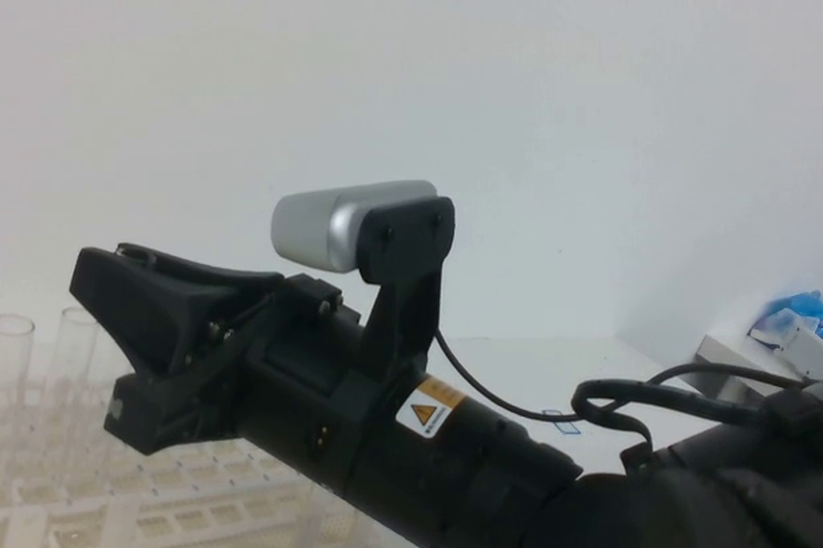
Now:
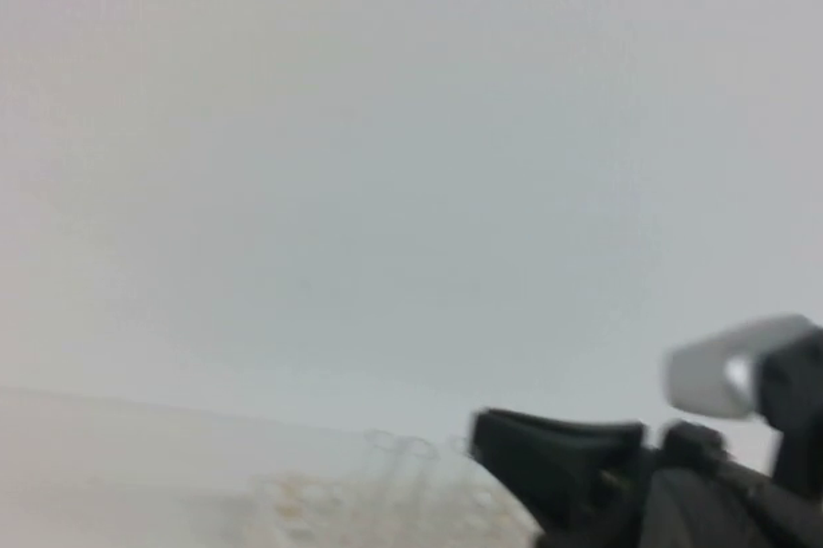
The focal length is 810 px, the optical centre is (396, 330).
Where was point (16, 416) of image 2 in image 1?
out of view
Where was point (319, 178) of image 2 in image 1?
out of view
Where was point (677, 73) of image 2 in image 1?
out of view
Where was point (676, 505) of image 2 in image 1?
on the gripper
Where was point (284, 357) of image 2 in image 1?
out of view
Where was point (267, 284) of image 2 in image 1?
out of view
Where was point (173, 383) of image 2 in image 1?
out of view
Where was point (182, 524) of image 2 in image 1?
out of view
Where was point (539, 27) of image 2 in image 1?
out of view
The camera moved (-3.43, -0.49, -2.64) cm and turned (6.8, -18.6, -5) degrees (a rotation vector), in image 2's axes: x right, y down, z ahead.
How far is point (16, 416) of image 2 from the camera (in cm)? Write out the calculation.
In image 1: out of view, so can't triangulate
Estimated depth ~ 58.2 cm
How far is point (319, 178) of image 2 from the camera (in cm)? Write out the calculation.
In image 1: out of view, so can't triangulate
Estimated depth ~ 58.8 cm
